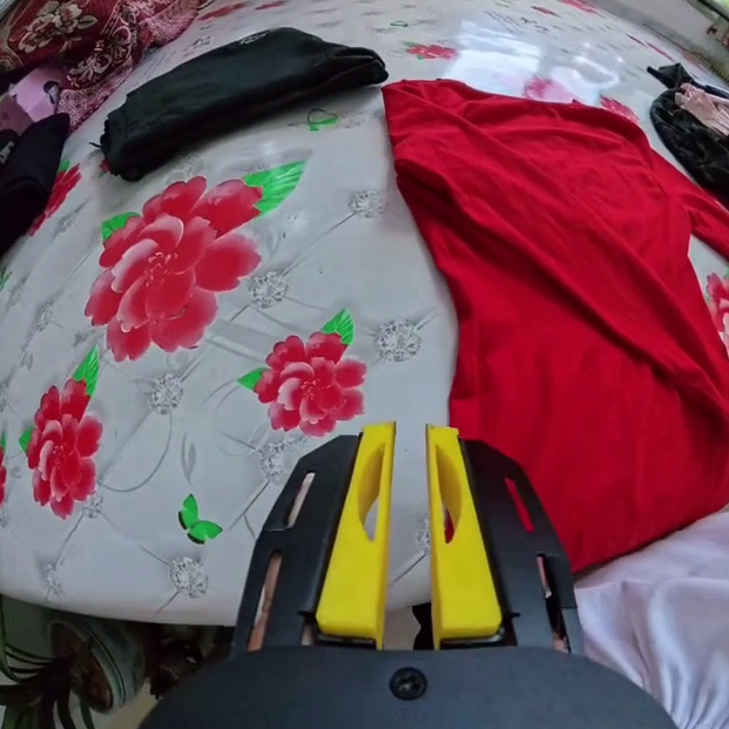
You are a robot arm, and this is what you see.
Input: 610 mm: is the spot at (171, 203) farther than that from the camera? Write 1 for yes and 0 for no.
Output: 0
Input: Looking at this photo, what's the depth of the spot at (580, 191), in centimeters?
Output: The depth is 28 cm.
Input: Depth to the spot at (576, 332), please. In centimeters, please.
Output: Roughly 23 cm from the viewpoint.
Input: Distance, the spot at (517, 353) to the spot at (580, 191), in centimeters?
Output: Best guess: 22 cm.
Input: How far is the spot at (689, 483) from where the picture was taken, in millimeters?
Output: The camera is 189 mm from the spot at (689, 483).
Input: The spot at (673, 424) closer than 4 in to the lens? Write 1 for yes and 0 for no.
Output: 0
